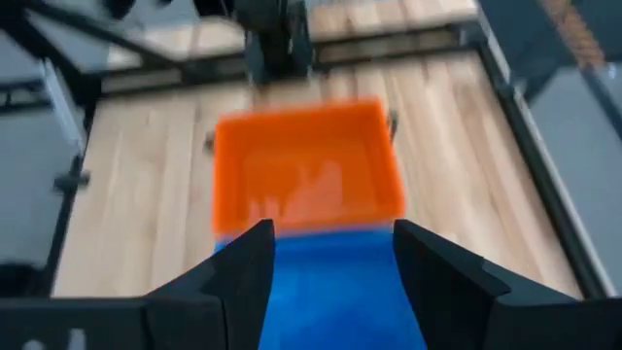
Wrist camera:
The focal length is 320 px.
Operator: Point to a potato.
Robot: can't see any potato
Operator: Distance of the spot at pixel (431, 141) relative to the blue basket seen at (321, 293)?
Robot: 0.337m
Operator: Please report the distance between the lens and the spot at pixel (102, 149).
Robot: 0.557m
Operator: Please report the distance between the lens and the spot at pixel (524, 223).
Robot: 0.442m
